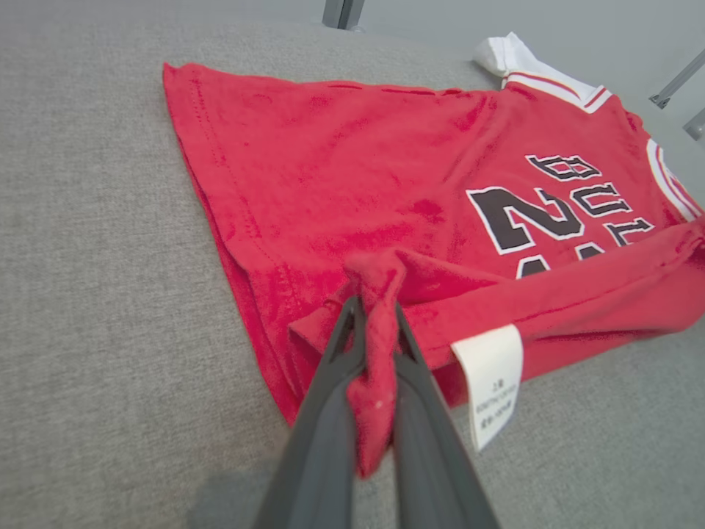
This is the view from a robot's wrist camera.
the point at (234, 184) depth value (cm): 16.6
the point at (500, 264) to the point at (77, 199) dist (cm): 18.9
the point at (500, 264) depth (cm): 18.3
line length the point at (234, 184) to the point at (77, 256) (cm): 6.5
camera depth of the point at (550, 469) (cm): 14.8
the point at (77, 256) distance to camera (cm): 13.4
the point at (393, 190)/the point at (77, 199) farther from lens: point at (393, 190)
depth of the point at (379, 185) (cm): 18.7
